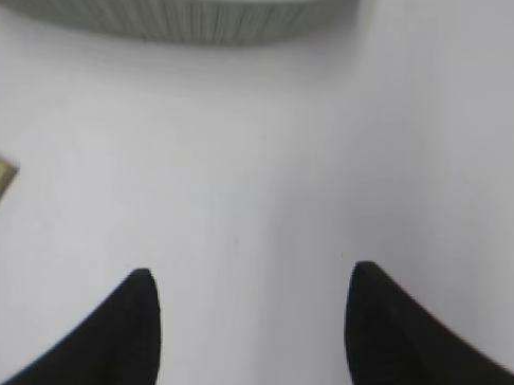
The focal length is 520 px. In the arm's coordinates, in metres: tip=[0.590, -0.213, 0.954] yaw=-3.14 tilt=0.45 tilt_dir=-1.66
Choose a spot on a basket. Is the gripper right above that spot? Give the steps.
Basket: pixel (183, 12)
Spot straight below the gripper: (236, 251)
Error right in the picture: about -0.024 m
Error up in the picture: about 0.105 m
Picture right, in the arm's axes = (cos(yaw), sin(yaw)) = (cos(-3.14), sin(-3.14)) = (-1.000, -0.002)
Picture up, in the arm's axes = (-sin(yaw), cos(yaw)) = (0.002, -1.000)
Move = error right * picture right + error up * picture up = -0.024 * (-1.000, -0.002) + 0.105 * (0.002, -1.000) = (0.024, -0.105) m
New position = tip + move = (0.590, -0.213) + (0.024, -0.105) = (0.614, -0.318) m
Distance to move = sqrt(0.024^2 + (-0.105)^2) = 0.108 m
Lined up (within 0.02 m)? 0.108 >= 0.02, so no
